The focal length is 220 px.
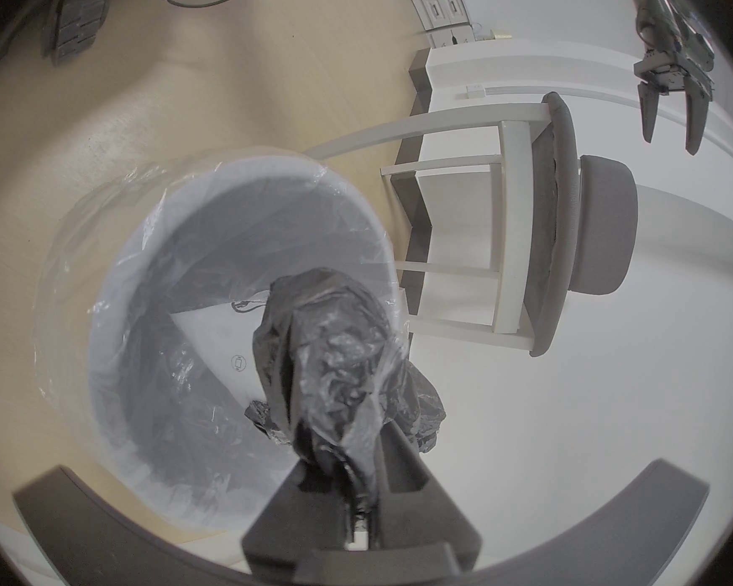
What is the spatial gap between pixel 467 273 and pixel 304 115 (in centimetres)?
61.5

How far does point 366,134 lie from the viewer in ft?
0.993

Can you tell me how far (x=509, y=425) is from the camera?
0.540m

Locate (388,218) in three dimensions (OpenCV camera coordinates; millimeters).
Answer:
(81, -261, 746)

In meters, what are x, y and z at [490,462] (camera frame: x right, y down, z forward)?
(0.393, 0.524, 0.517)

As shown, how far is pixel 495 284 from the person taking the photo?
2.374 feet

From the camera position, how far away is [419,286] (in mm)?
851

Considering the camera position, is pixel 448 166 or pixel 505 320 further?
pixel 448 166

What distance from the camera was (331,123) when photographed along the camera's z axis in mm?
436

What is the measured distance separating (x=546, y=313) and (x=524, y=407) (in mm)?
493

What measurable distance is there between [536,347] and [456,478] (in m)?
0.567

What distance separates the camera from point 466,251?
80.7 cm

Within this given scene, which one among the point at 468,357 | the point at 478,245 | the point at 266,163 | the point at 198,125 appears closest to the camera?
the point at 266,163

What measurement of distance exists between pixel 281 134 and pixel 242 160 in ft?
1.194

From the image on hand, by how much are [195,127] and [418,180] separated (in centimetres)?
66.9

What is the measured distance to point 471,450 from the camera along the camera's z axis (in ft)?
1.831

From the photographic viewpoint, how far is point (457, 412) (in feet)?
2.060

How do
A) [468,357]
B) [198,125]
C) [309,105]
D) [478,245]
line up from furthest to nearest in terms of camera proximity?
[478,245] > [468,357] > [309,105] > [198,125]

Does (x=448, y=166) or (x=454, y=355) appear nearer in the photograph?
(x=448, y=166)

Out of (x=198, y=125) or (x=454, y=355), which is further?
(x=454, y=355)

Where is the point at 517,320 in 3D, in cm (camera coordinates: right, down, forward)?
(23.9, 4.3, 30.3)

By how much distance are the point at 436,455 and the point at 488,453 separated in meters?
0.169

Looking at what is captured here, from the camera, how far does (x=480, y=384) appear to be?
0.630 meters
